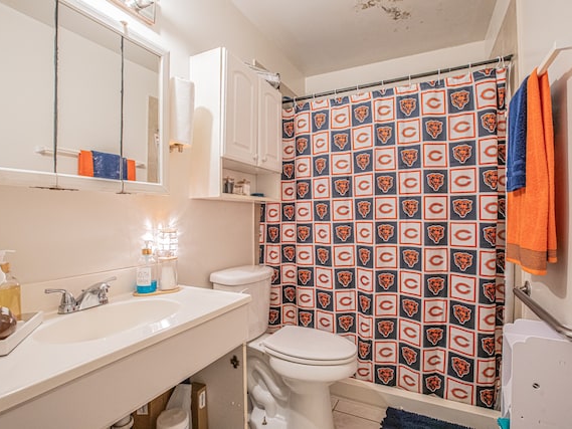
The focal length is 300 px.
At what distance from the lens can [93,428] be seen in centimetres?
67

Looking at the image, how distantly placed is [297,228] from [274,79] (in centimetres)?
97

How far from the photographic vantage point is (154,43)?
4.06 ft

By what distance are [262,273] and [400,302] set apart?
815 millimetres

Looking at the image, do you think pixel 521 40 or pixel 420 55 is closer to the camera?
pixel 521 40

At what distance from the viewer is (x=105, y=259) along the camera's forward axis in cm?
116

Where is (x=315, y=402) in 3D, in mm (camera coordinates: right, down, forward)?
(140, 895, 1434)

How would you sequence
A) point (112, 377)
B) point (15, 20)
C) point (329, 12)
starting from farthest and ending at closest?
point (329, 12), point (15, 20), point (112, 377)

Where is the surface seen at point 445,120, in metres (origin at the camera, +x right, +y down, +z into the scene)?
(0.88, -0.52, 1.64)

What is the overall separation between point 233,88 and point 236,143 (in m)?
0.27

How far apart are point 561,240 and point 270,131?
1.49 metres

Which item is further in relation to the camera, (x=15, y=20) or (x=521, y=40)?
(x=521, y=40)

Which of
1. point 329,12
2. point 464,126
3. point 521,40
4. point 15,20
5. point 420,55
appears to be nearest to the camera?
point 15,20

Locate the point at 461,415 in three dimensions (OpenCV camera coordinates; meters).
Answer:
(0.92, 1.05, 1.57)

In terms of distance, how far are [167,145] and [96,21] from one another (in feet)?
1.55

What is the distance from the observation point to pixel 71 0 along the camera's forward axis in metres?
0.99

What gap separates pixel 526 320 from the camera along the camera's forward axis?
3.34 feet

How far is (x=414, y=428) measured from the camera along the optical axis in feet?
5.11

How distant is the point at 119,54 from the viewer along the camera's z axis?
3.80ft

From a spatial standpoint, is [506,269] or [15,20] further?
[506,269]

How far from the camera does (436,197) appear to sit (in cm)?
165

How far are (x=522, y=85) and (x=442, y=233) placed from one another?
0.81m

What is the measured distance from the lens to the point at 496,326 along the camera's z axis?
155 centimetres
